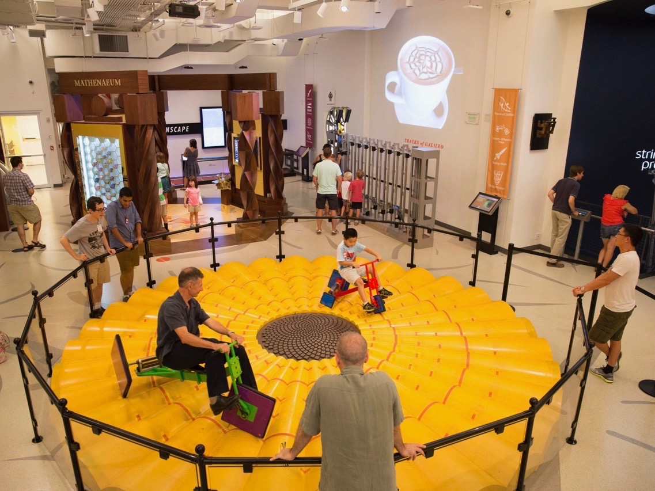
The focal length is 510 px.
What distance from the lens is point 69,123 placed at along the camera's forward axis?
10430mm

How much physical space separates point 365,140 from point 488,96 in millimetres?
2989

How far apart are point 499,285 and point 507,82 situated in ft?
12.6

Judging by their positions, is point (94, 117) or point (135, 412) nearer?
point (135, 412)

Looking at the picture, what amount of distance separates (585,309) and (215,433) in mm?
5093

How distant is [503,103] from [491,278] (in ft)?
11.0

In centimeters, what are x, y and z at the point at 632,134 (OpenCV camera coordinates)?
(499, -182, 829)

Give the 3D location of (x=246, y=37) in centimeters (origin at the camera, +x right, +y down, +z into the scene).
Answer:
(-236, -607, 1477)

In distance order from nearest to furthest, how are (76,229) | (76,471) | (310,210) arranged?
(76,471)
(76,229)
(310,210)

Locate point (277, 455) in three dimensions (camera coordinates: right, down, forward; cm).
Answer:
(-29, 121, 293)

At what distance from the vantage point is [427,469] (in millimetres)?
3668

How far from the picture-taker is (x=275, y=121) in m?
11.3

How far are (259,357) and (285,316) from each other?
1.08 m

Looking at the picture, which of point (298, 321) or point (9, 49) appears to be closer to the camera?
point (298, 321)

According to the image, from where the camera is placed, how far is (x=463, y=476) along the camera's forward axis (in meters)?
3.55

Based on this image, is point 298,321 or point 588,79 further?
point 588,79

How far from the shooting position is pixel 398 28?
11.8 metres

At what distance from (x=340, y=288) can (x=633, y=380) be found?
3.50 metres

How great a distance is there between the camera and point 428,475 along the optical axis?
3.65m

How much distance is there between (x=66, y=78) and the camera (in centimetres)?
988

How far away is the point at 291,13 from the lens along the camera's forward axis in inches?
507

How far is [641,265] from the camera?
328 inches

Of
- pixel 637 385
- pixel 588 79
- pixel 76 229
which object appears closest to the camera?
pixel 637 385
